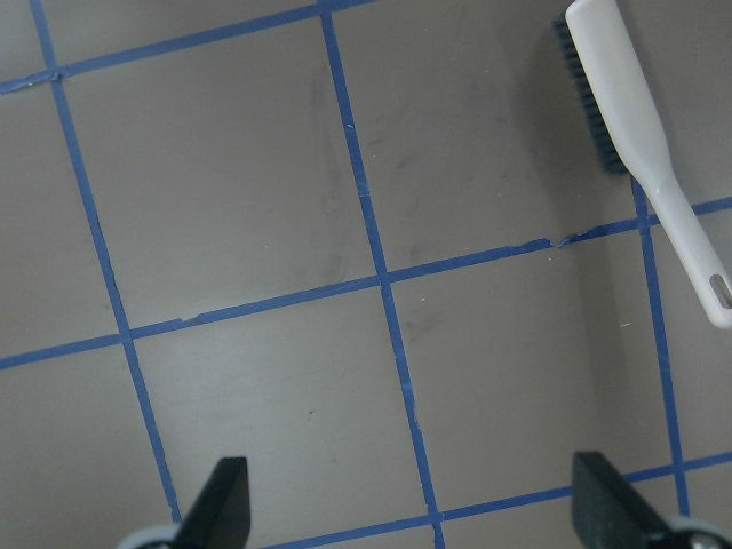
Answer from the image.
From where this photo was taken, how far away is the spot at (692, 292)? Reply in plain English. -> The depth of the spot at (692, 292) is 48.4cm.
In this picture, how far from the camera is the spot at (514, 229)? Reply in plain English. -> From the lens, the spot at (514, 229) is about 47.6cm away.
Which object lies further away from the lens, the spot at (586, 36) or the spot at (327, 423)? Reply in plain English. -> When the spot at (586, 36) and the spot at (327, 423) are compared by camera distance, the farther is the spot at (327, 423).
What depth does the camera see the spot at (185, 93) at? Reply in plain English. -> Along the camera's viewing axis, the spot at (185, 93) is 46.0cm out.
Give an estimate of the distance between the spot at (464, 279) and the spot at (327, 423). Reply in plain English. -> A string stretched from the spot at (464, 279) to the spot at (327, 423) would measure 18.8cm.
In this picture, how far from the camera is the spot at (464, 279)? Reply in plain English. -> The spot at (464, 279) appears at a camera distance of 48.3cm.
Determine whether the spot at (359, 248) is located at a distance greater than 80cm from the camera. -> no
